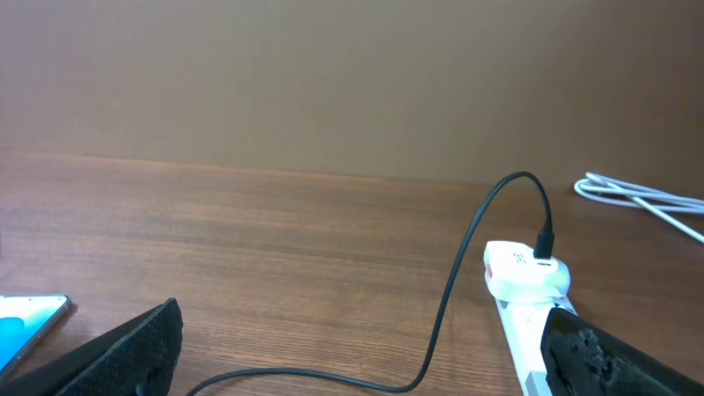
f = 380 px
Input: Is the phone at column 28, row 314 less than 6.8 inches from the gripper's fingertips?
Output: No.
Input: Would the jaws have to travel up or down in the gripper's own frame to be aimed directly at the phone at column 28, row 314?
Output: Down.
